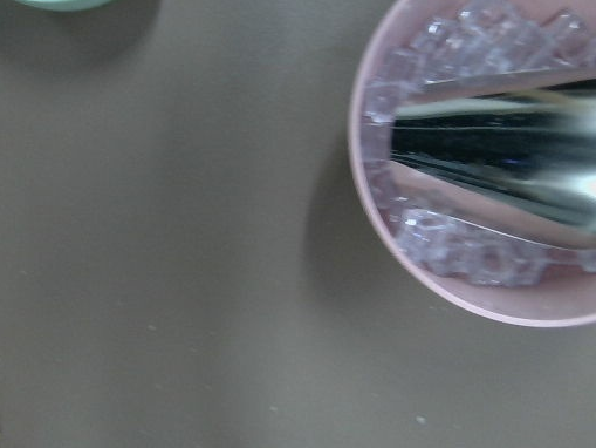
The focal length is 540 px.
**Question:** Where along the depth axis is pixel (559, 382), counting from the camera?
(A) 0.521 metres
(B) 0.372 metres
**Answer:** (B)

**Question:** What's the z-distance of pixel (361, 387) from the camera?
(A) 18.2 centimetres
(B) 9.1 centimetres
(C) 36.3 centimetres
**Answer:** (C)

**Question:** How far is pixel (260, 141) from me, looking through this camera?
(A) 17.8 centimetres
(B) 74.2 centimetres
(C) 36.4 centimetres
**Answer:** (C)

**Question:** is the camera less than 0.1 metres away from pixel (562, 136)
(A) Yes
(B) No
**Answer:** (B)

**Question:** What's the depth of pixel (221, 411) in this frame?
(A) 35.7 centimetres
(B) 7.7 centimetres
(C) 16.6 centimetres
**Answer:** (A)

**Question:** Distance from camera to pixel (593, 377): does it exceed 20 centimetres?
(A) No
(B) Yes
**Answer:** (B)

